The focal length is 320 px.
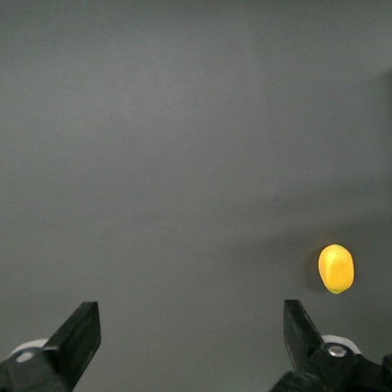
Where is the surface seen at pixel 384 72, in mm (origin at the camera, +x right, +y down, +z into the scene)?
(289, -189, 469)

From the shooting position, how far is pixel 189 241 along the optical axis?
54.9 cm

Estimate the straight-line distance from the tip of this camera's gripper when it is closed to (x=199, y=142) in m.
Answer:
0.380

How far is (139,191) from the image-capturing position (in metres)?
0.541

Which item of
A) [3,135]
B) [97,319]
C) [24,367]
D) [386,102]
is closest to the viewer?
[24,367]

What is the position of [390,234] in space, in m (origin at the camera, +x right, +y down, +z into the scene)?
(0.326, 0.064, 0.512)

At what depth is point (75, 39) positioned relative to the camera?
50.6 cm

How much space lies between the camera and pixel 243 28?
0.477 metres

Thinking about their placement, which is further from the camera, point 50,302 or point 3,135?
point 50,302

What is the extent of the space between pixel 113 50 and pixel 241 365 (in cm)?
59.2

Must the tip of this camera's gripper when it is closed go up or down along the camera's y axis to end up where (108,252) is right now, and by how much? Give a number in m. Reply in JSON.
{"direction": "down", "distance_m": 0.046}

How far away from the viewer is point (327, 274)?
503 mm

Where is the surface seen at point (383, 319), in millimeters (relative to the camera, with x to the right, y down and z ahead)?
(334, 221, 541)

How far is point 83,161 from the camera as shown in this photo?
541mm

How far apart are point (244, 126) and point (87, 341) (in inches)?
16.76

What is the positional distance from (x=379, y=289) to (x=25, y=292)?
0.640 m

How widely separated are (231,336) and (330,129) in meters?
0.401

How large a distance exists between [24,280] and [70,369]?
553 millimetres

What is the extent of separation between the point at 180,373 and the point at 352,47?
2.093 ft

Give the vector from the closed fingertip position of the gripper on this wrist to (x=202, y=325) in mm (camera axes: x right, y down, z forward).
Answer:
(15, 183, 414)

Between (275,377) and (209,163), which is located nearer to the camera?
(209,163)

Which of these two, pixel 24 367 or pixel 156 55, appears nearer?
pixel 24 367

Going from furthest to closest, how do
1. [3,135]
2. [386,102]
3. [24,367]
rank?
[3,135] → [386,102] → [24,367]

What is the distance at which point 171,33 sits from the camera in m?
0.490

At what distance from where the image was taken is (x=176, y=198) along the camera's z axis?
0.537 m

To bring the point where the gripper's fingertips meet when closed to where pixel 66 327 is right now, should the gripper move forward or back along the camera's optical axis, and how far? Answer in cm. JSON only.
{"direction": "back", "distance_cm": 3.8}

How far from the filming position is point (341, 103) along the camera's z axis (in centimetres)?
48.3
